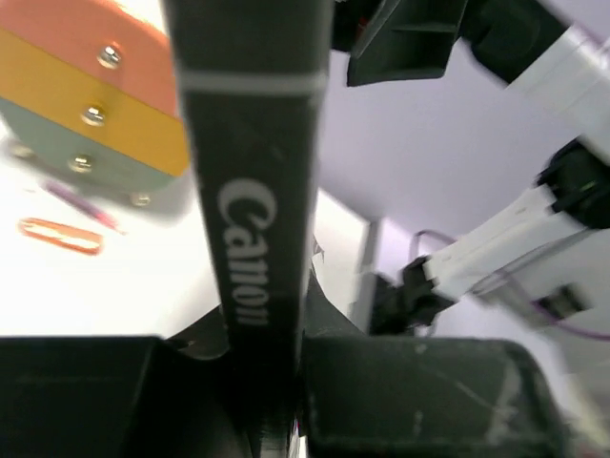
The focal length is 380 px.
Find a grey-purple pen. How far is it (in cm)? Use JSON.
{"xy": [58, 190], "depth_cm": 48.0}
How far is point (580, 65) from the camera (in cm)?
30.9
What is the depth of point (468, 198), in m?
0.800
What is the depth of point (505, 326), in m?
0.914
